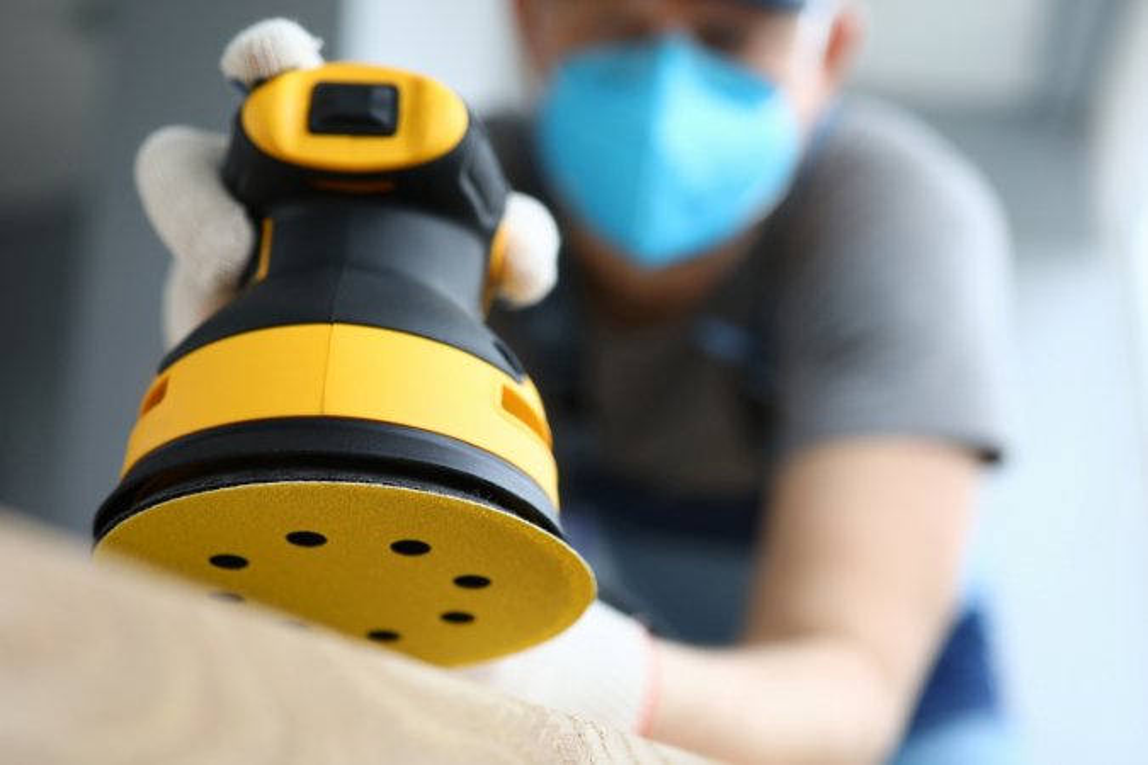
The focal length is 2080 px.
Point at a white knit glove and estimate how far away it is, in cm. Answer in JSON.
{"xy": [232, 230], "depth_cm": 63.4}
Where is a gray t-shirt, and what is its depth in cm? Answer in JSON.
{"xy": [791, 325], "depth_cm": 108.7}
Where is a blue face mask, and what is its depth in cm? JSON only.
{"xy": [667, 145], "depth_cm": 100.2}
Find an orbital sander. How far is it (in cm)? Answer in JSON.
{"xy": [359, 390], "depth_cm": 57.3}
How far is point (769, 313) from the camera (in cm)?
114.4
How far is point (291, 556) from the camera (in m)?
0.573
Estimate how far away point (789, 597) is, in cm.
93.7
